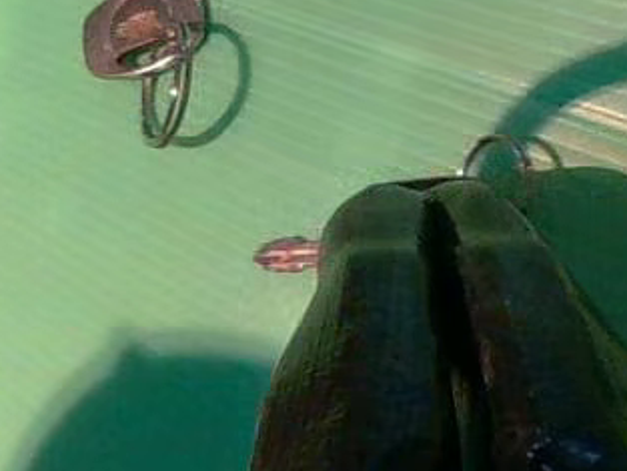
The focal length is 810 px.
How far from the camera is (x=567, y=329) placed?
0.068 m

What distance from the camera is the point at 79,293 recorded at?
0.518 ft

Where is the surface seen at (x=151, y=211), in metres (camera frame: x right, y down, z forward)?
(-0.029, -0.004, 0.148)

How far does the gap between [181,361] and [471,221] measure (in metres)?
0.068

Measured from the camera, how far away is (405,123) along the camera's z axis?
0.120 meters

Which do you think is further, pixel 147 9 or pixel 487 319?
pixel 147 9

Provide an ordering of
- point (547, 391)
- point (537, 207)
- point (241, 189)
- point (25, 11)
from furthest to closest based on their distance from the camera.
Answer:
point (25, 11)
point (241, 189)
point (537, 207)
point (547, 391)

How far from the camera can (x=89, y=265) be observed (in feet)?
0.513

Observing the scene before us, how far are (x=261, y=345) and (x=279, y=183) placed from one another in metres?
0.026

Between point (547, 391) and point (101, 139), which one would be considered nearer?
point (547, 391)

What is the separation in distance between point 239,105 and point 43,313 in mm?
60

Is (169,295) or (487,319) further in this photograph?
(169,295)

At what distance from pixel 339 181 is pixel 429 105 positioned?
0.74 inches

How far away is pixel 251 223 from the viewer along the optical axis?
13.5 centimetres

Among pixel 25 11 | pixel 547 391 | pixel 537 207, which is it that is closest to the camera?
pixel 547 391

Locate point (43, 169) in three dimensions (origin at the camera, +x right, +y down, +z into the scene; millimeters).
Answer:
(-53, -13, 164)

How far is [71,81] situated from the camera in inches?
6.27

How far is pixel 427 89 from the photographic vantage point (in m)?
0.118

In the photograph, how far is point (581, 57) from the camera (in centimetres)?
10.6

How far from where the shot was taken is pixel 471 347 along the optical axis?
7.1cm

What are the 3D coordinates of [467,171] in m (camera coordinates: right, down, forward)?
(0.022, -0.009, 0.116)

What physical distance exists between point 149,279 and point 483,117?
6.8 cm
